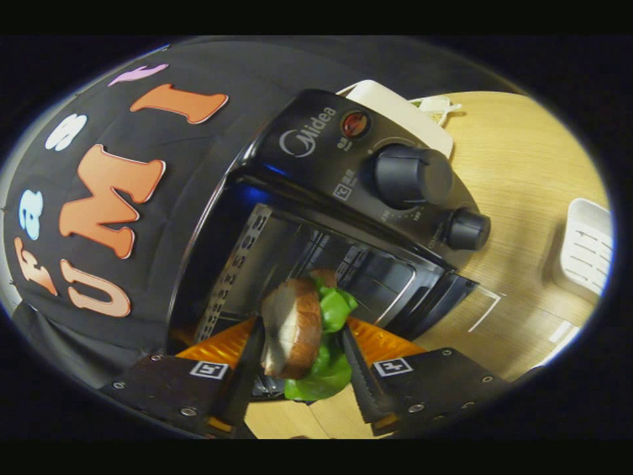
(1) Depth check: which is nearer the camera, the food seen at [304, 330] or the spot at pixel [286, 177]?
Solution: The spot at pixel [286, 177].
(2) What distance is the spot at pixel [468, 314] from the camera at?
Solution: 13.9 cm.
(3) What depth does the camera see the small red indicator lamp seen at [355, 124] at?
Solution: 8.3 cm.
(4) is the camera less than 16 cm away from the spot at pixel [329, 220]
Solution: Yep.
(5) I'd like the distance from the camera to the spot at pixel [445, 311].
Solution: 15.7 cm.
